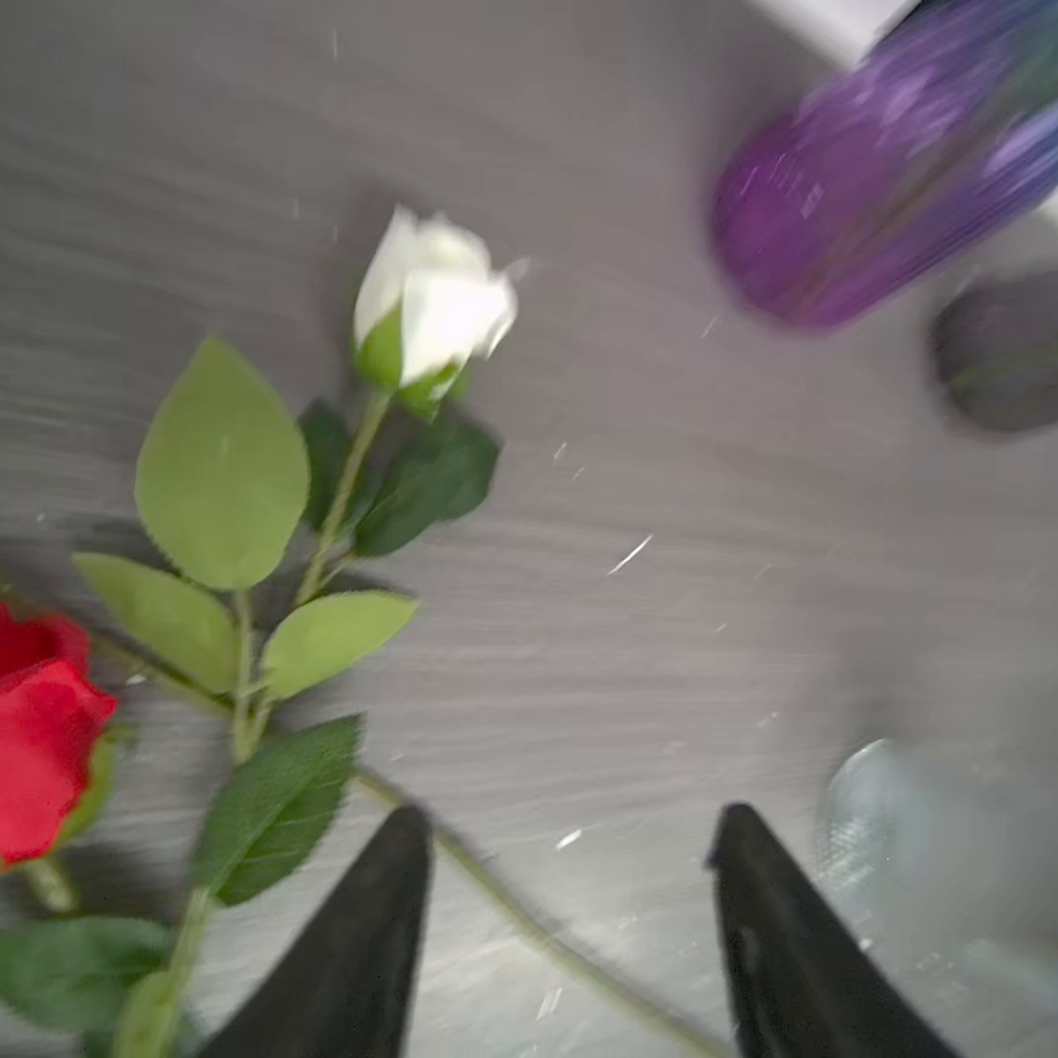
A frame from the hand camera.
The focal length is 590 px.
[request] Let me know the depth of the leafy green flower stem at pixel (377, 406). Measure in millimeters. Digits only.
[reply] 215
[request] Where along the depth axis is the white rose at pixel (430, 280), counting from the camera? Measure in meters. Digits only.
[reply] 0.198
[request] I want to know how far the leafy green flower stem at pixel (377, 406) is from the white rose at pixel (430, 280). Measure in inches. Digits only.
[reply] 1.8
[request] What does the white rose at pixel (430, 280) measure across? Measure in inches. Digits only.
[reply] 2.1
